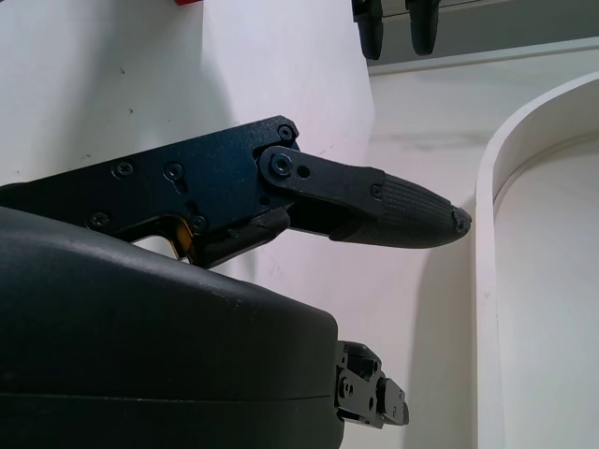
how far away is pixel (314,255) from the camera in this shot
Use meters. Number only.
0.612

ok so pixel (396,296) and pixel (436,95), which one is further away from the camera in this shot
pixel (436,95)

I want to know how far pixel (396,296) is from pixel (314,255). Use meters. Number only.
0.344

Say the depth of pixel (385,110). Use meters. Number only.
1.368

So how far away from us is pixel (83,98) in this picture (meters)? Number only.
0.216

